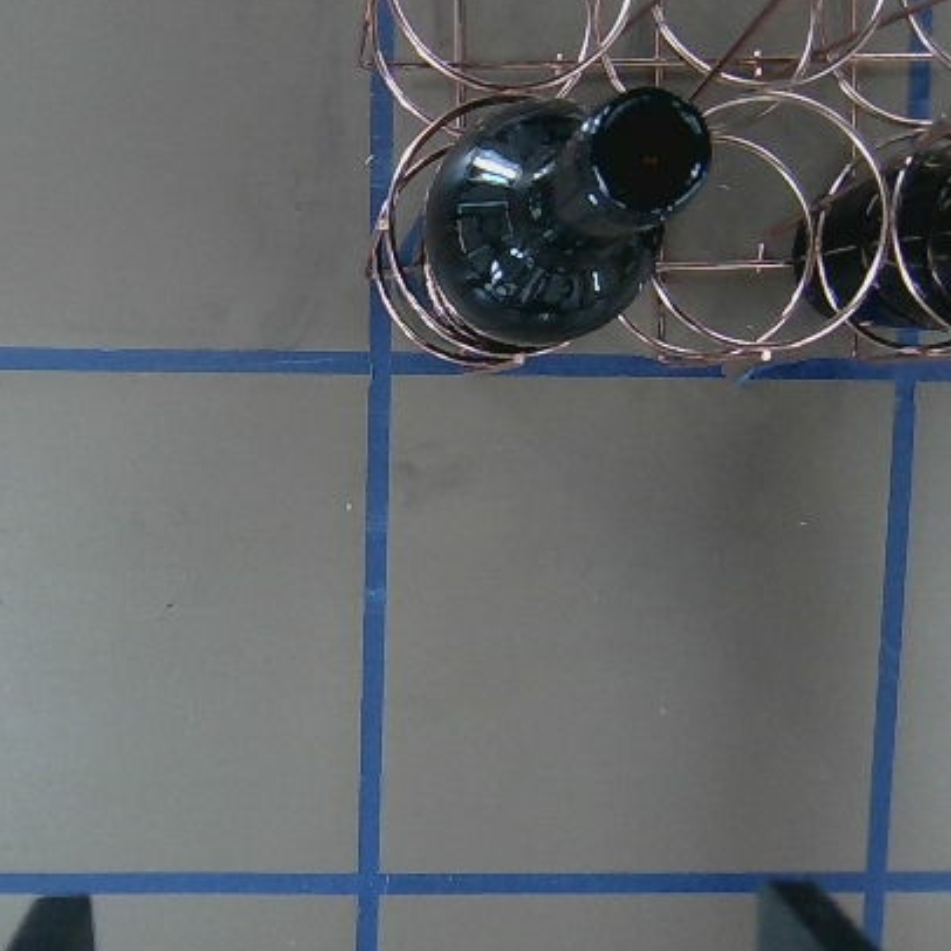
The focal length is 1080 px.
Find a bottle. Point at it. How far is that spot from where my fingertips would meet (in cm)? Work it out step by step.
Where the fingertips would meet: at (420, 911), depth ≈ 16.0 cm
Bottle: at (563, 263), depth ≈ 30.0 cm
Ahead = object depth − fingertip depth = 30.0 − 16.0 = 14.0 cm
Right of the fingertips ≈ 4.9 cm
Down from the fingertips ≈ -12.7 cm
Total distance = √(ahead² + right² + down²) = √(14.0² + 4.9² + (-12.7)²) = 19.5 cm
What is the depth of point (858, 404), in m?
0.49
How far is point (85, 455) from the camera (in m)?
0.48
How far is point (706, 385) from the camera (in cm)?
48.5
